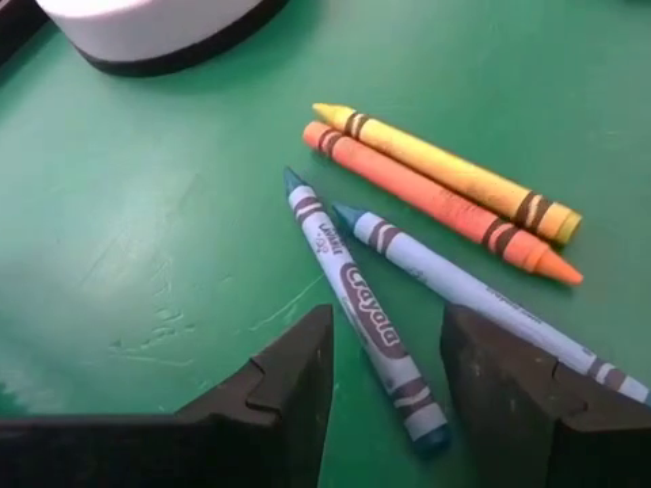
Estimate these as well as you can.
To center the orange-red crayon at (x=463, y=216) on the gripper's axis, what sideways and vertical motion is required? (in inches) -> 1 inch right / 1 inch up.
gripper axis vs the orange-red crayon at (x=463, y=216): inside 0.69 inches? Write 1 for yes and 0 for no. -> 0
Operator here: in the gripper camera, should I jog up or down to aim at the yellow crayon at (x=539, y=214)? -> Up.
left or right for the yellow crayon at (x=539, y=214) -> Right.
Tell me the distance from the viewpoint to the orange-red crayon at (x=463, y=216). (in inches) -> 4 inches.
